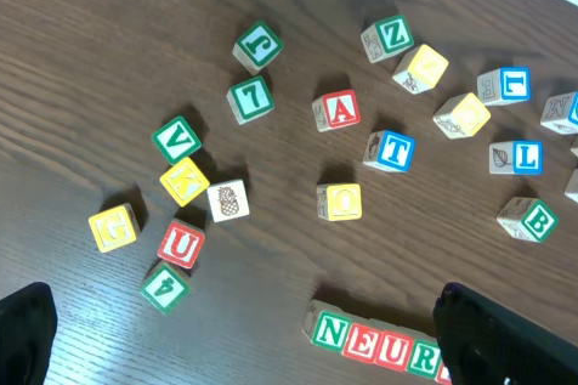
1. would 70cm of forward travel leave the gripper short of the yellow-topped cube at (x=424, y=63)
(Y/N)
N.
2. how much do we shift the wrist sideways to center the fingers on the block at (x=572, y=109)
31.1cm right.
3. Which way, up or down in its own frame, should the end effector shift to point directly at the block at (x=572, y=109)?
Down.
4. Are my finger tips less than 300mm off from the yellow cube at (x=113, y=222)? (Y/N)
Y.
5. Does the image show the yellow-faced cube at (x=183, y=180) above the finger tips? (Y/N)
Y.
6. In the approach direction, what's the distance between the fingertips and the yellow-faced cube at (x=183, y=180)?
21.3cm.
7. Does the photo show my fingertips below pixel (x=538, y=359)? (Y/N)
N.
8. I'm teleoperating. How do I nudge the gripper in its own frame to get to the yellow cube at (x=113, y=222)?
10.2cm left, then 10.5cm down, then 19.0cm forward.
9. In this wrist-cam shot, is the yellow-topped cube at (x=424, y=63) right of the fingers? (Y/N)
Y.
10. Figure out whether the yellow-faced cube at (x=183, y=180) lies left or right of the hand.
Left.
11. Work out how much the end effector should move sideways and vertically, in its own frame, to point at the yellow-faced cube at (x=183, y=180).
4.7cm left, then 7.9cm down.
